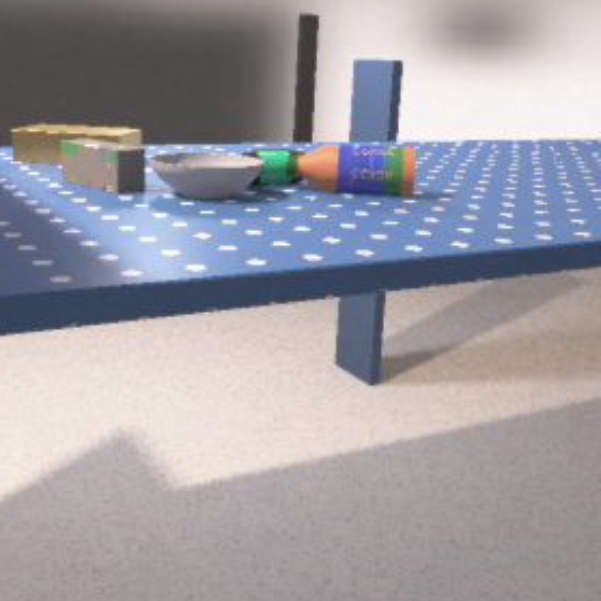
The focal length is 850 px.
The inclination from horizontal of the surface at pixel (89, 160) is 90°.
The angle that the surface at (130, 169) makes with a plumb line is 0°.
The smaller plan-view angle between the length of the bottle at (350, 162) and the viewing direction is 87°.
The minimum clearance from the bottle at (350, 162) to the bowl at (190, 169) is 0.04 metres.
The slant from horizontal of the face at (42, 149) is 90°.
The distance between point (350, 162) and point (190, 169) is 0.22 metres.
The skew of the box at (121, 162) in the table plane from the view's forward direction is 49°.
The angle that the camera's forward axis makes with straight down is 74°.
